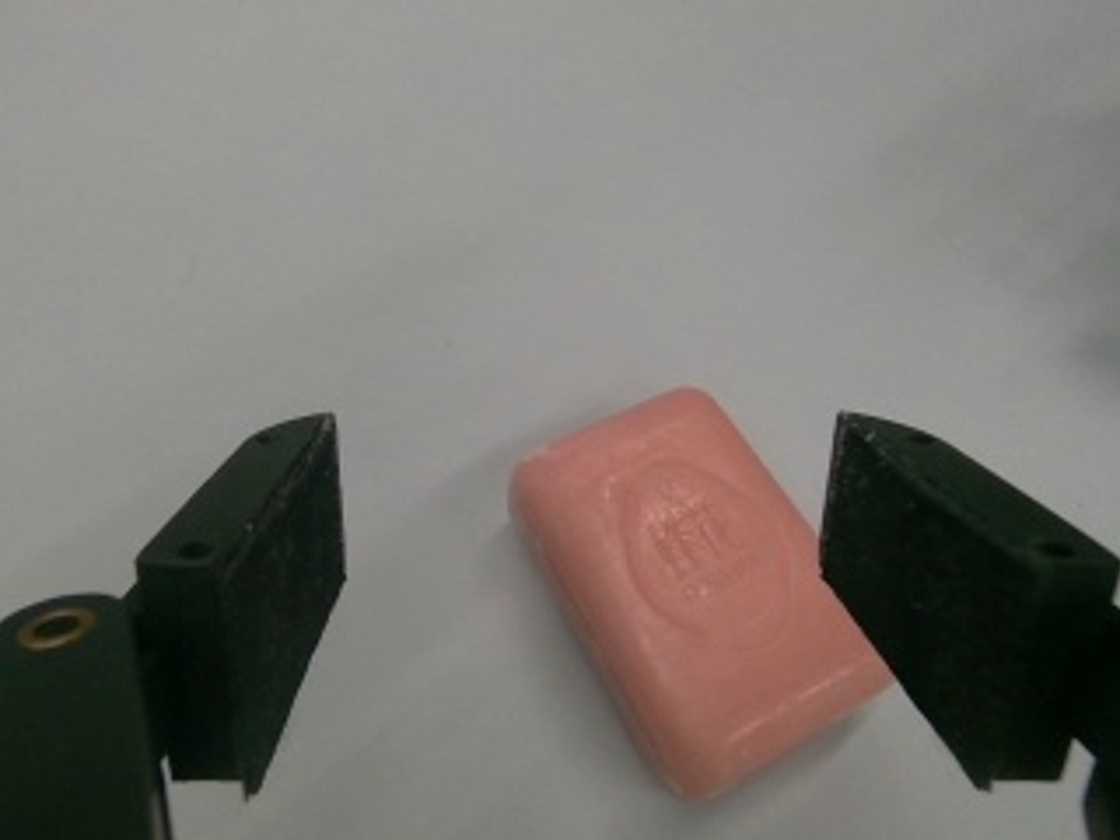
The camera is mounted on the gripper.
**Please check if the pink soap bar's width goes beyond 100 mm.**
No

**how long the pink soap bar in real life
I need it in millimetres. Tell me briefly.**
About 74 mm.

